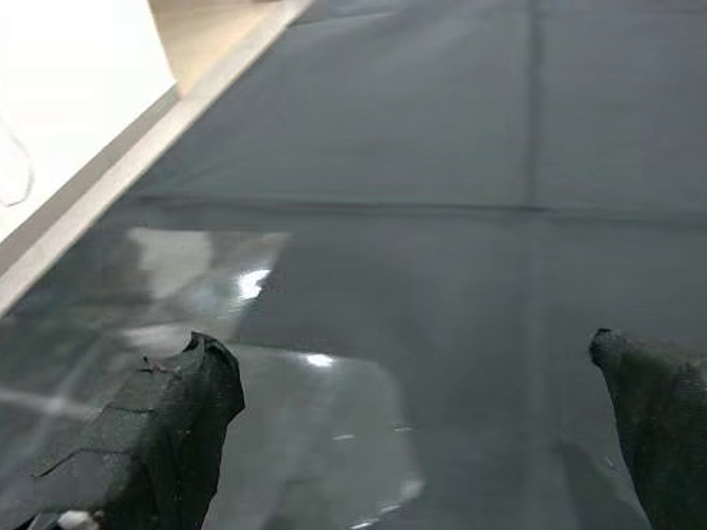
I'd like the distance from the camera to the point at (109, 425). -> 7.3 centimeters
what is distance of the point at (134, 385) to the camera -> 7.9 centimeters
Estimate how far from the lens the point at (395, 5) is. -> 34.8 centimeters
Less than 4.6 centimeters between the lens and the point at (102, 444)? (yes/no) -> No
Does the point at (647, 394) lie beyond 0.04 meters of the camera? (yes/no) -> Yes
